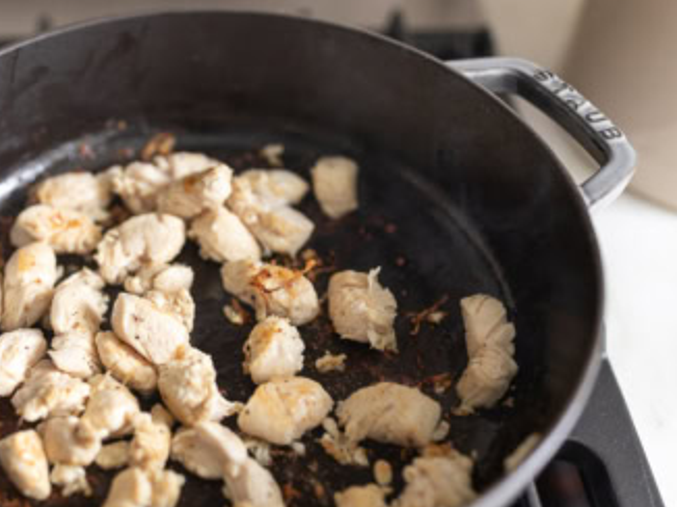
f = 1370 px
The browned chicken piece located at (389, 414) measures 2.2 centimeters across.
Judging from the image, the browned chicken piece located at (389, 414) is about 3.9 centimeters long.
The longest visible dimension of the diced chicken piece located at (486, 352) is 4.3 centimeters.
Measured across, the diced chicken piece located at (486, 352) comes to 1.9 centimeters.
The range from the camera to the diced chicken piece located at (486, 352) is 54.0 centimeters.
